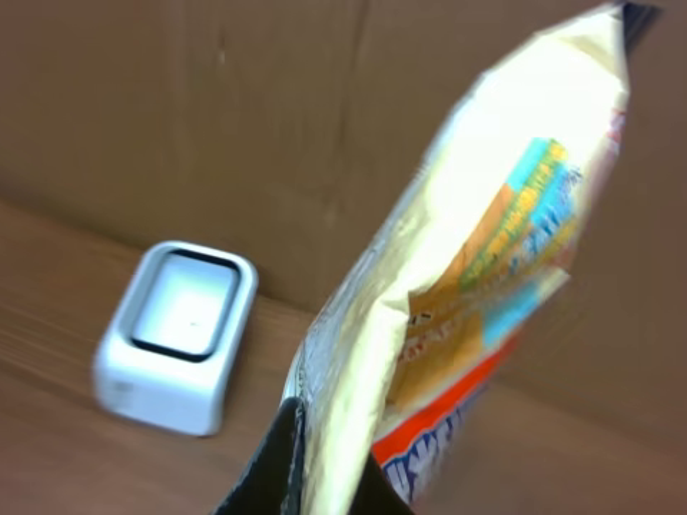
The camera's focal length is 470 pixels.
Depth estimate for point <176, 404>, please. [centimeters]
about 32.5 centimeters
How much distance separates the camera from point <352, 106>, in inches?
about 12.9 inches
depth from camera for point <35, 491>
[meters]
about 0.298 meters
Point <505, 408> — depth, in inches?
about 16.4 inches
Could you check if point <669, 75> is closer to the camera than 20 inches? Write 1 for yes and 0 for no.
1
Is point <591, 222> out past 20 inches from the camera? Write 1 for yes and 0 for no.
0
